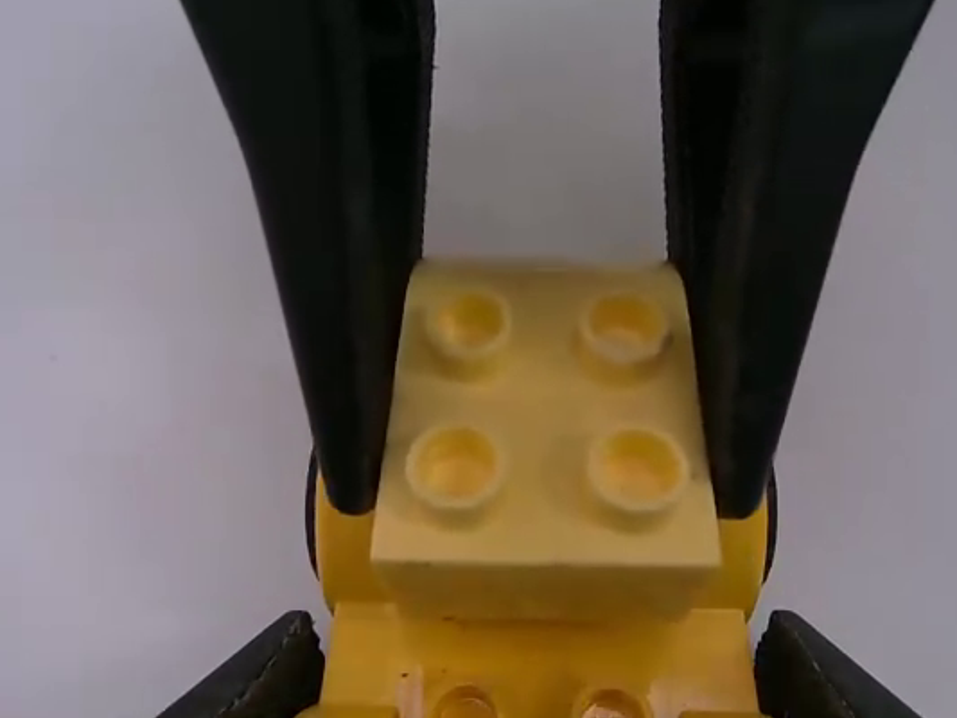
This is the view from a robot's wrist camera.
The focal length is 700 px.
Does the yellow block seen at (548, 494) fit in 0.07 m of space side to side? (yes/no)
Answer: yes
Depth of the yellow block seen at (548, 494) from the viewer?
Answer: About 6.9 cm from the camera.
